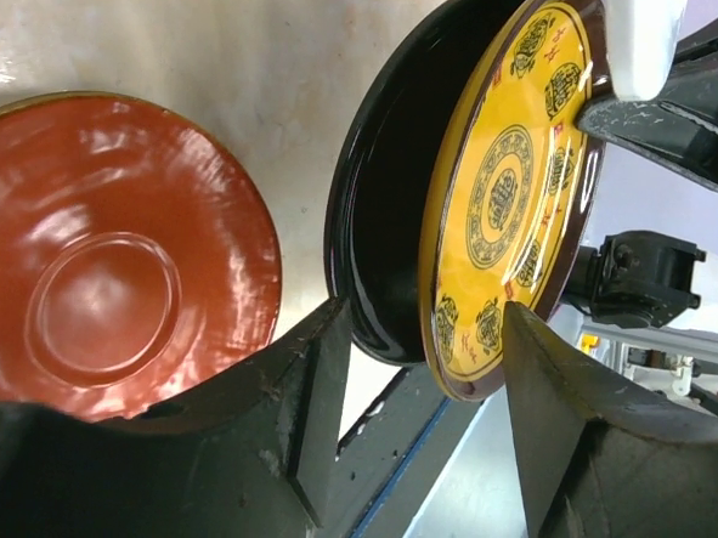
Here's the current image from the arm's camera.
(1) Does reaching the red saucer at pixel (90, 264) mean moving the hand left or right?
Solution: left
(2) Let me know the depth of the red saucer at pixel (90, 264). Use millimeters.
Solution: approx. 142 mm
